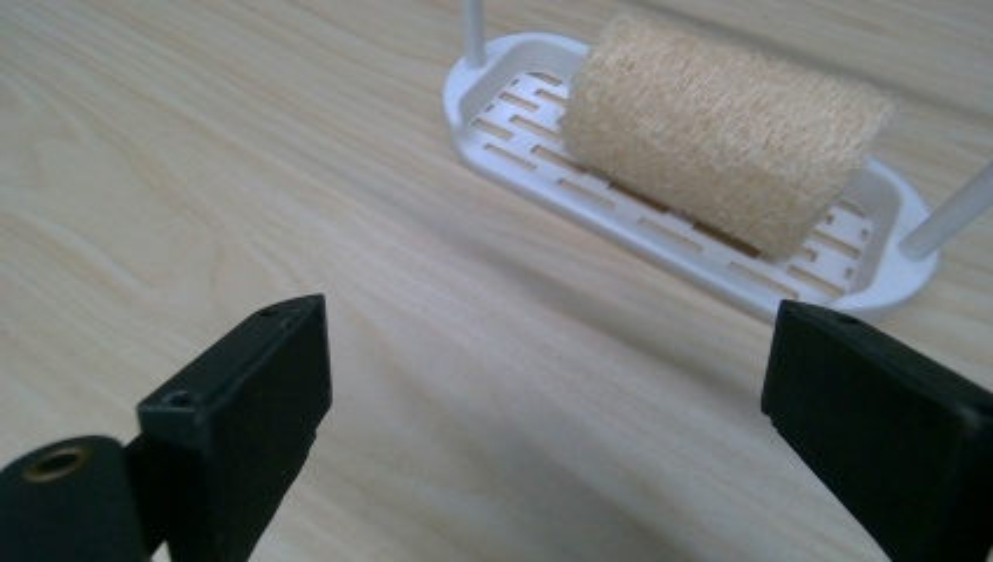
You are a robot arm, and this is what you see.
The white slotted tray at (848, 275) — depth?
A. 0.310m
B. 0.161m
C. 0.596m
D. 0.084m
B
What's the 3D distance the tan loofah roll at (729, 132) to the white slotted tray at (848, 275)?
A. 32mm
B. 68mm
B
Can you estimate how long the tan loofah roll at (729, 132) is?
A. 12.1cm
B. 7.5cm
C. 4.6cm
B
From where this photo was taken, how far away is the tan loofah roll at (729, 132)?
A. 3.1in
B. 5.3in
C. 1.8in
B
